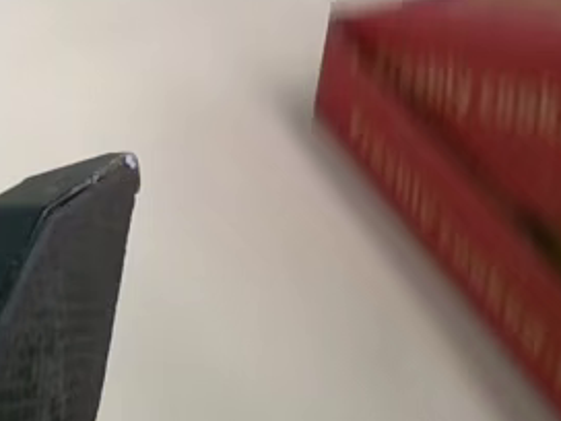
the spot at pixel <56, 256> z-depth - 8 cm.
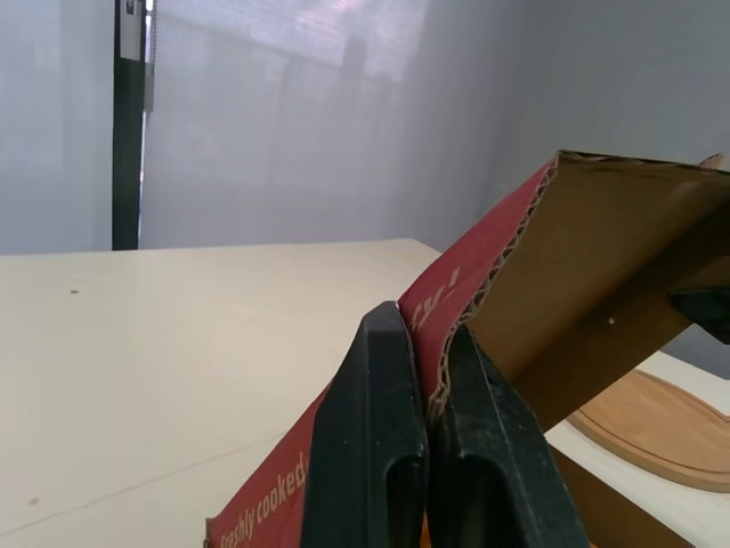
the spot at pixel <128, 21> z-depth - 67 cm.
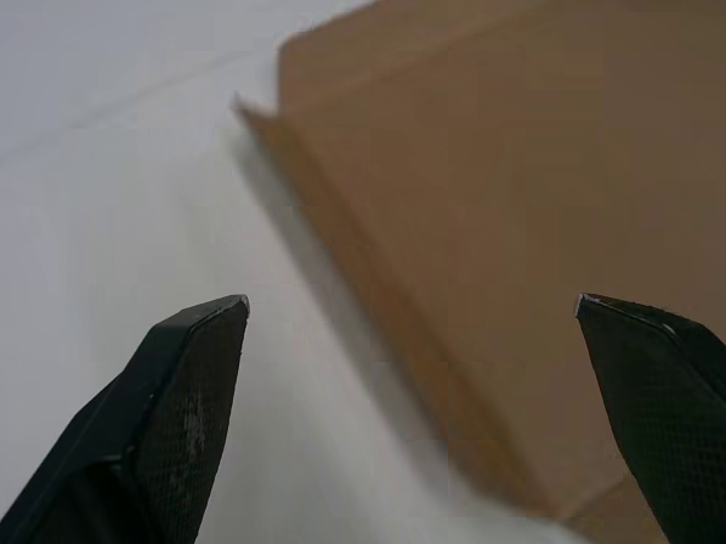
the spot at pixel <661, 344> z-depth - 7 cm.
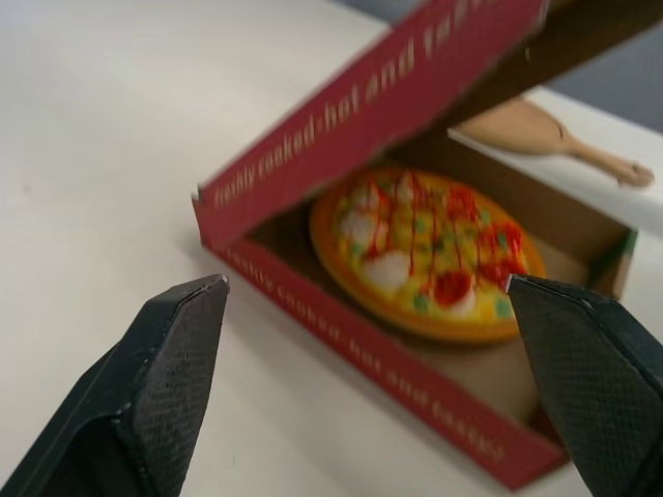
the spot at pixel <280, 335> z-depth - 22 cm.
